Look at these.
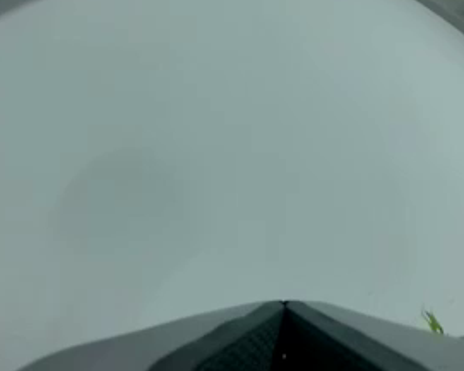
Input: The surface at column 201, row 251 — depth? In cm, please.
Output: roughly 43.0 centimetres
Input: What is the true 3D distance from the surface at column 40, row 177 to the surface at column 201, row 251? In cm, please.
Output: roughly 31.0 centimetres
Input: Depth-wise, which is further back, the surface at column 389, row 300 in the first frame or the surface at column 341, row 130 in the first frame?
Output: the surface at column 341, row 130 in the first frame
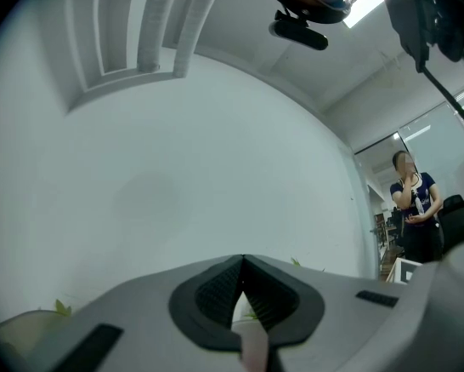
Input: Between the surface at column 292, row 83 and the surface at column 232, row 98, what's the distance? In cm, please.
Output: roughly 114.4 centimetres
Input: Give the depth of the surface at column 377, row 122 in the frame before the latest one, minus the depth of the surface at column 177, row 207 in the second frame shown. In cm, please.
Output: 20.2 centimetres
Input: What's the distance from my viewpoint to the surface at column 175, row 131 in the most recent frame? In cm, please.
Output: roughly 50.8 centimetres
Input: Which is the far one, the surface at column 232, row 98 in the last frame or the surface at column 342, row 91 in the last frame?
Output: the surface at column 342, row 91 in the last frame
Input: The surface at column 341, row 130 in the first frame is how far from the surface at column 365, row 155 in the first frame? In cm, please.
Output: roughly 8.4 centimetres
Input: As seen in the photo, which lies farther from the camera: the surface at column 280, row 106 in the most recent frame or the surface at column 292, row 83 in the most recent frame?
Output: the surface at column 292, row 83 in the most recent frame
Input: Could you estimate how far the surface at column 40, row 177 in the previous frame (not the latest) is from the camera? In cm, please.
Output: roughly 41.3 centimetres
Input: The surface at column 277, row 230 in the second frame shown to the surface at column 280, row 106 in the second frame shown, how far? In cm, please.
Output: roughly 101.2 centimetres
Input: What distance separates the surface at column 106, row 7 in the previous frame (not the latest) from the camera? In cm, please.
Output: roughly 56.2 centimetres
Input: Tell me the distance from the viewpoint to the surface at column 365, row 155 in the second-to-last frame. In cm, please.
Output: roughly 56.8 centimetres
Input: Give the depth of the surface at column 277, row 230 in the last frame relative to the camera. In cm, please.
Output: roughly 52.8 centimetres
